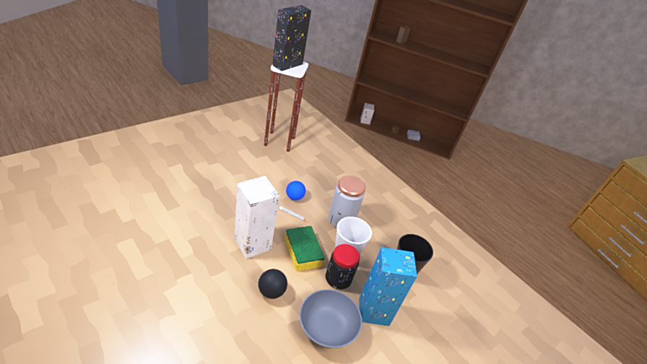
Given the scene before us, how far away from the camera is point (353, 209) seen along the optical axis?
108.9 cm

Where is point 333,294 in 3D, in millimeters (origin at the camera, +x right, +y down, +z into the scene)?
(24, 257, 944)

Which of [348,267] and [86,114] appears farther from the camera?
[86,114]

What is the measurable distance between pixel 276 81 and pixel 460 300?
82.1 centimetres

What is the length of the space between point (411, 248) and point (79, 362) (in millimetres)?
767

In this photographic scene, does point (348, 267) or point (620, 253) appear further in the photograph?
point (620, 253)

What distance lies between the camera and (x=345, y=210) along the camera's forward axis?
108.8 cm

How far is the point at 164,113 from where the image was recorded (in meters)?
2.650

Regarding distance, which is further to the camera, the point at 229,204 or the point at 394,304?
the point at 229,204

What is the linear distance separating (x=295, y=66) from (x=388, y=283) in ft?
2.259

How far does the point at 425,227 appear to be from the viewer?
121.1 centimetres

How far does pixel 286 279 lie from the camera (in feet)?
3.049

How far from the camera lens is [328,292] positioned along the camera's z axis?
0.941m

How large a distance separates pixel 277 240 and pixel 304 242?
0.080 metres

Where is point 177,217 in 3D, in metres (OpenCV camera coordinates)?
(-0.378, 0.093, 1.070)

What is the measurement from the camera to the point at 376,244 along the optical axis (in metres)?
1.126

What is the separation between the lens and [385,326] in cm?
94.4
